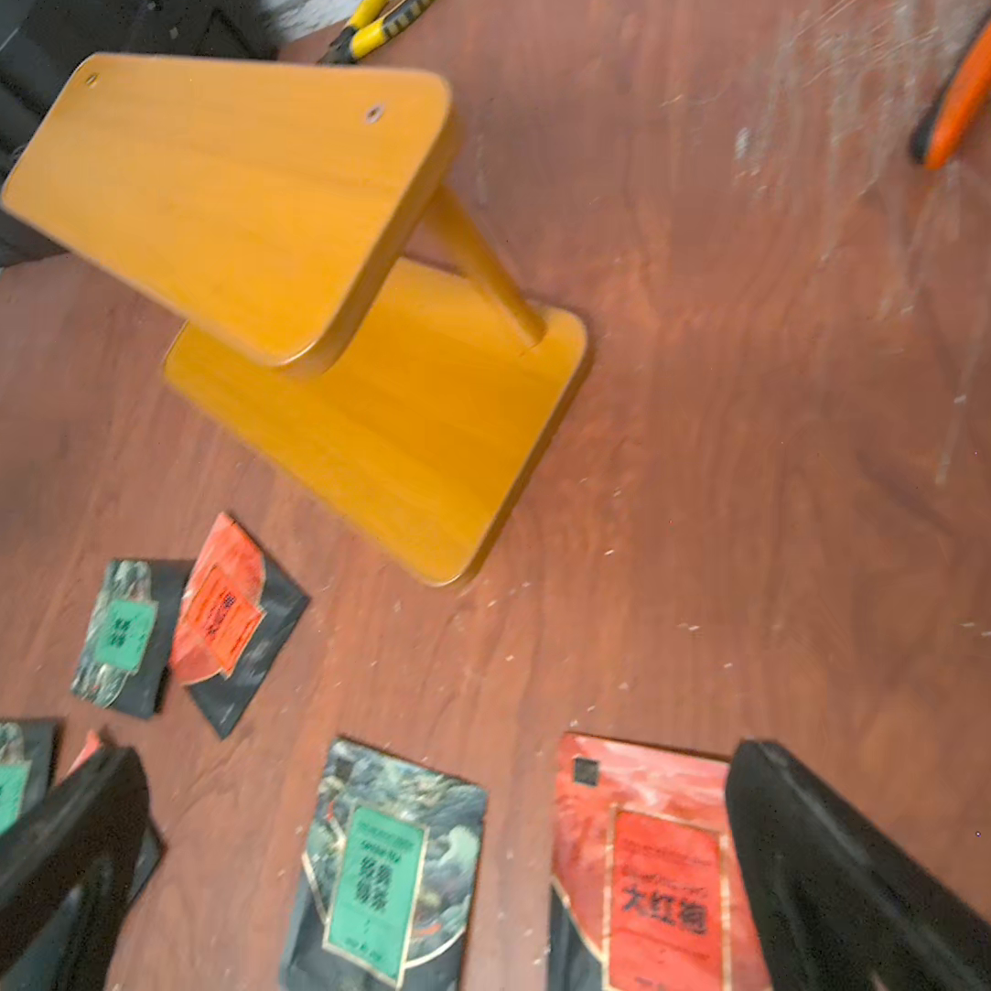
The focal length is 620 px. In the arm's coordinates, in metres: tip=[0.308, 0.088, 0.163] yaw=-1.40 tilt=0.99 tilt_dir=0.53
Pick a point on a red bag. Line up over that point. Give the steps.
Red bag: pixel (644, 883)
Spot straight below the gripper: (652, 760)
Gap right in the image: about -0.007 m
Gap up in the image: about -0.035 m
Image right, in the arm's axes = (cos(yaw), sin(yaw)) = (cos(-1.40), sin(-1.40)) = (0.170, -0.985)
Image up, in the arm's axes = (-sin(yaw), cos(yaw)) = (0.985, 0.170)
Move = gap right * image right + gap up * image up = -0.007 * (0.170, -0.985) + (-0.035) * (0.985, 0.170) = (-0.036, 0.001) m
Goal = tip + move = (0.308, 0.088) + (-0.036, 0.001) = (0.272, 0.089) m
Distance to move = sqrt((-0.036)^2 + 0.001^2) = 0.036 m
Lined up before moving (within 0.02 m)? 0.036 >= 0.02, so no
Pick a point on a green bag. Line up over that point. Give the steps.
Green bag: pixel (388, 874)
Spot straight below the gripper: (652, 760)
Gap right in the image: about -0.111 m
Gap up in the image: about -0.041 m
Image right, in the arm's axes = (cos(yaw), sin(yaw)) = (cos(-1.40), sin(-1.40)) = (0.170, -0.985)
Image up, in the arm's axes = (-sin(yaw), cos(yaw)) = (0.985, 0.170)
Move = gap right * image right + gap up * image up = -0.111 * (0.170, -0.985) + (-0.041) * (0.985, 0.170) = (-0.059, 0.102) m
Goal = tip + move = (0.308, 0.088) + (-0.059, 0.102) = (0.249, 0.190) m
Distance to move = sqrt((-0.059)^2 + 0.102^2) = 0.118 m
Lined up before moving (within 0.02 m)? 0.118 >= 0.02, so no
